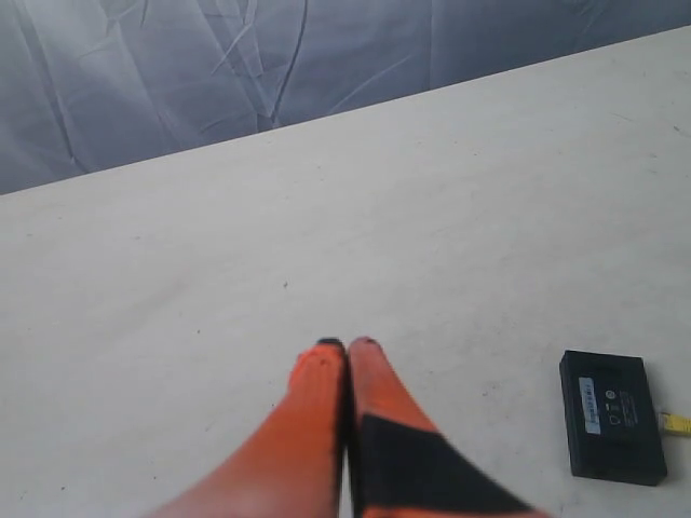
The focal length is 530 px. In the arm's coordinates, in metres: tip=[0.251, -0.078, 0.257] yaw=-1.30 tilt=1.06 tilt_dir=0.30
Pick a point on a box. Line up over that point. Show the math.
Box: pixel (611, 413)
Going straight down, the gripper lands: below the image
Error right in the image: about 0.166 m
Error up in the image: about 0.089 m
Image right, in the arm's axes = (cos(yaw), sin(yaw)) = (cos(-1.30), sin(-1.30)) = (0.267, -0.964)
Image up, in the arm's axes = (-sin(yaw), cos(yaw)) = (0.964, 0.267)
Move = error right * image right + error up * image up = 0.166 * (0.267, -0.964) + 0.089 * (0.964, 0.267) = (0.130, -0.136) m
New position = tip + move = (0.251, -0.078) + (0.130, -0.136) = (0.381, -0.214) m
Distance to move = sqrt(0.130^2 + (-0.136)^2) = 0.188 m
Lined up before moving (within 0.02 m)? 0.188 >= 0.02, so no
